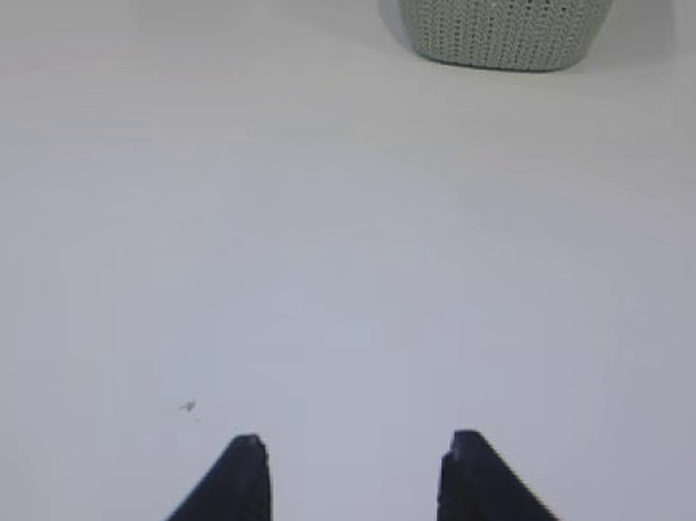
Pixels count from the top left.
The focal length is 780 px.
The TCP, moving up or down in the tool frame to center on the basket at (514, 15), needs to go three centimetres up.
